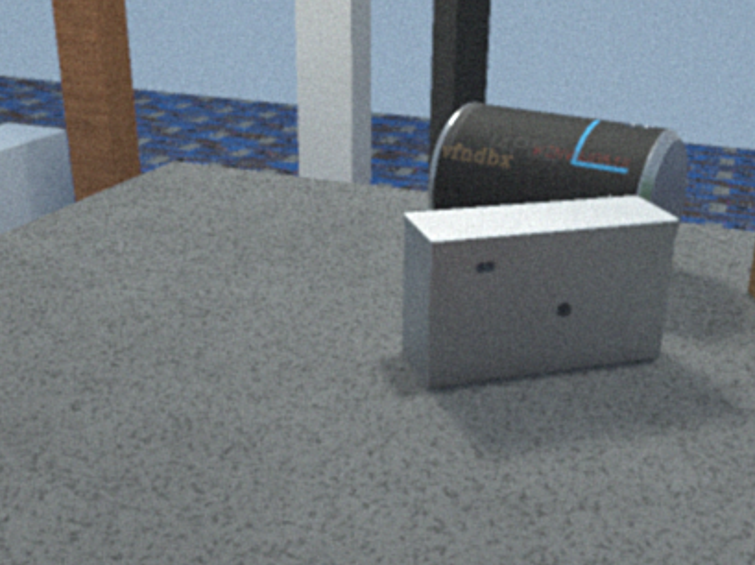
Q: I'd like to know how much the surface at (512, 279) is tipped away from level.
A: 90°.
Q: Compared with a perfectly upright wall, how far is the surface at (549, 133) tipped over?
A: 61°.
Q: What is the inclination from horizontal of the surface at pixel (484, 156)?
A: 57°.
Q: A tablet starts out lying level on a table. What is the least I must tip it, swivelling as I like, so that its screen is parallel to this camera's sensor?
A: 68°.
